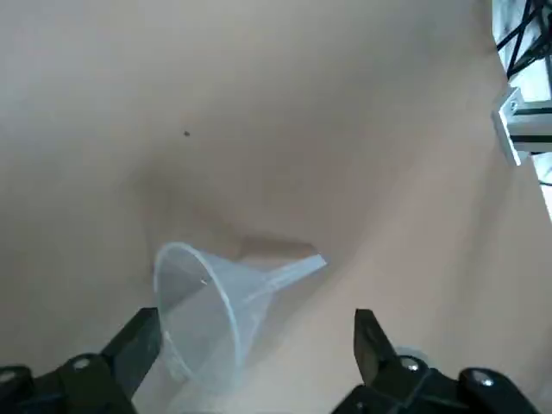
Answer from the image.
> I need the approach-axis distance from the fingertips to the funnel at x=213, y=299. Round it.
Around 8 centimeters
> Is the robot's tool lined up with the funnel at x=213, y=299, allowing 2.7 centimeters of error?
Nope
